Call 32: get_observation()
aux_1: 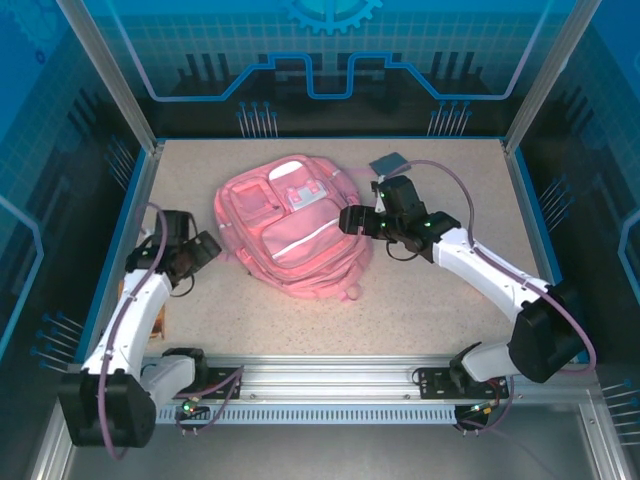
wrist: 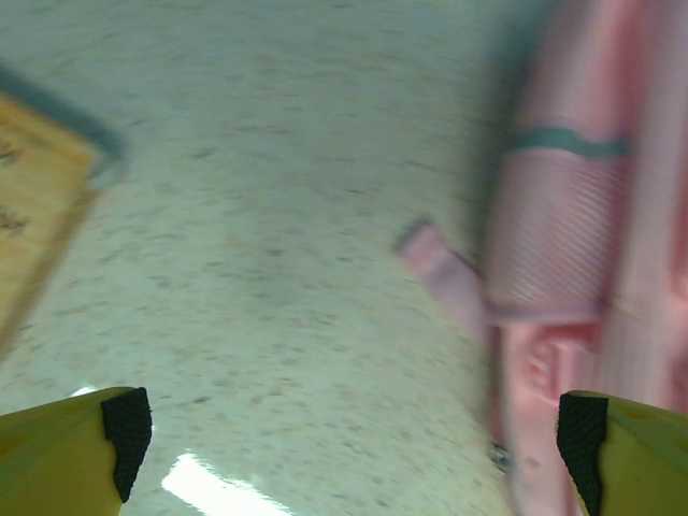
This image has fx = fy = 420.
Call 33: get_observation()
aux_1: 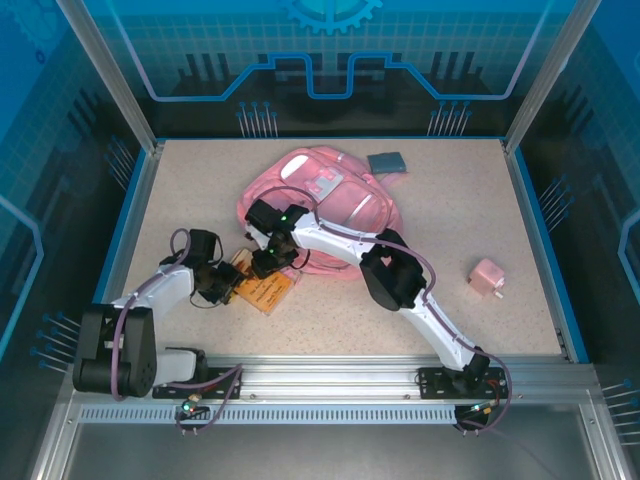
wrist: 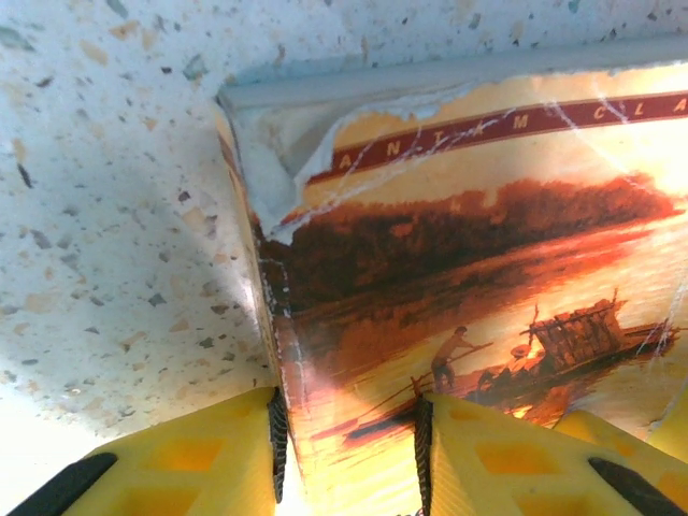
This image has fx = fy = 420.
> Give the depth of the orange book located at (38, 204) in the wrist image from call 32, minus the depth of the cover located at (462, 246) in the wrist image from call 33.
10.2 centimetres
